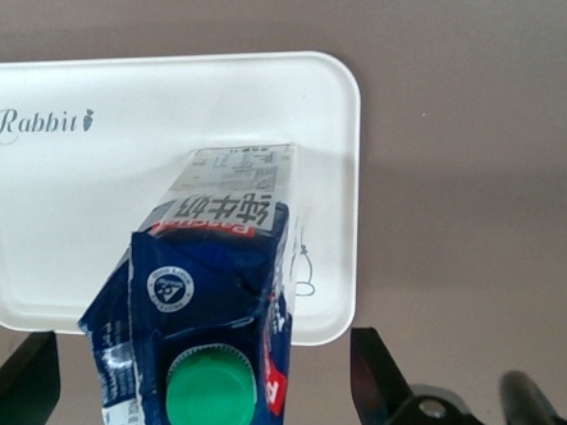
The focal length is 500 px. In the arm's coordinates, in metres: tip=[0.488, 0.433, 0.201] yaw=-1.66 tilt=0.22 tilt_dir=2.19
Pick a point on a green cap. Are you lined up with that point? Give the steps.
Green cap: at (202, 353)
Spot straight below the gripper: (207, 329)
Gap right in the picture: about 0.000 m
Gap up in the picture: about -0.006 m
Picture right, in the arm's axes = (cos(yaw), sin(yaw)) = (cos(-1.66), sin(-1.66)) = (-0.089, -0.996)
Picture up, in the arm's axes = (-sin(yaw), cos(yaw)) = (0.996, -0.089)
Move = gap right * picture right + gap up * picture up = 0.000 * (-0.089, -0.996) + (-0.006) * (0.996, -0.089) = (-0.006, 0.001) m
Target = tip + move = (0.488, 0.433) + (-0.006, 0.001) = (0.482, 0.434) m
Length of the move = sqrt((-0.006)^2 + 0.001^2) = 0.006 m
Lined up (within 0.02 m)? 0.006 < 0.02, so yes
